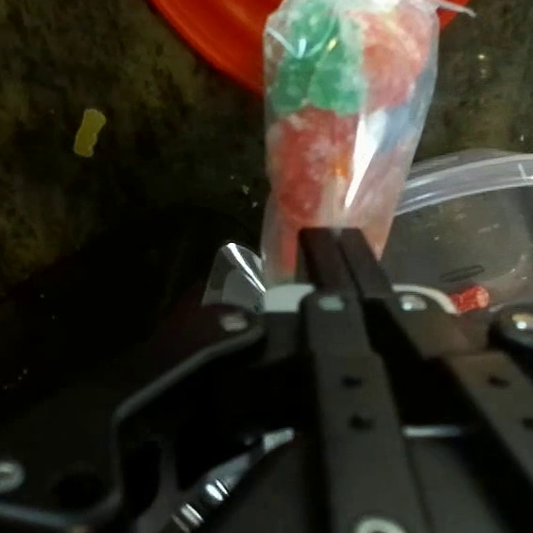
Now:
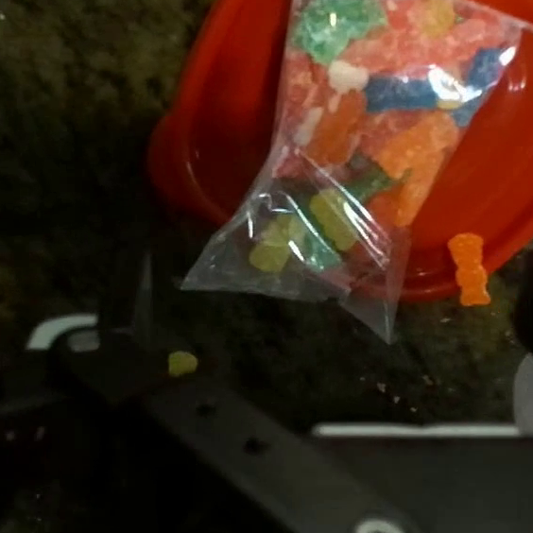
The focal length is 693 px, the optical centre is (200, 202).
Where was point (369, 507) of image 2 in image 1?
on the gripper
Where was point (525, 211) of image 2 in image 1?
hidden
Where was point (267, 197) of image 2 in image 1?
moved
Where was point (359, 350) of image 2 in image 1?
[234, 150]
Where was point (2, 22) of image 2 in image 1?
out of view
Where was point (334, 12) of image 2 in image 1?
out of view
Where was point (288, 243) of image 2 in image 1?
moved
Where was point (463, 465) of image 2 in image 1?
on the gripper
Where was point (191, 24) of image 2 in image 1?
out of view
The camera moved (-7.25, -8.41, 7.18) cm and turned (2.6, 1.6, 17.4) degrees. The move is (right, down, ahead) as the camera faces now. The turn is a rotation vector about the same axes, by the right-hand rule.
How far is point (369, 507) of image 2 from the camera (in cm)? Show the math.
Same point in image 1: it moves with the camera, so can't triangulate
Estimated depth ≈ 7.2 cm
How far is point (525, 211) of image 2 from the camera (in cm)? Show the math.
Same point in image 1: hidden, so can't triangulate
Estimated depth ≈ 27.8 cm
